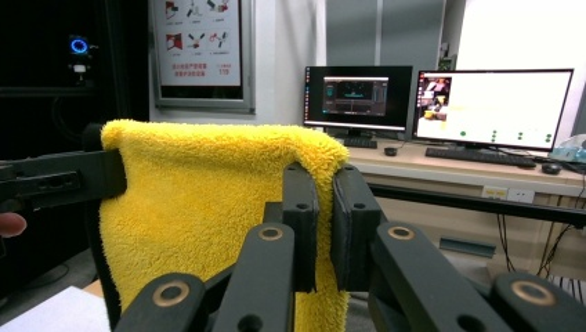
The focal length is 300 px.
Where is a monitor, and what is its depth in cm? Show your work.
Position in the image: (483, 108)
Opposite edges: (490, 147), (494, 71)
Apparent span = sqrt((494 - 490)^2 + (147 - 71)^2) = 76 px
Real span ≈ 35.5 cm
Depth = focal length * real span / apparent span = 300 * 35.5 / 76 = 140.1 cm
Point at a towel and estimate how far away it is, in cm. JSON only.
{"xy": [203, 169], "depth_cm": 13.2}
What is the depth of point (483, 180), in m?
1.204
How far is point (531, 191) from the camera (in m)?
1.153
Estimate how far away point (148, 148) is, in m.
0.147
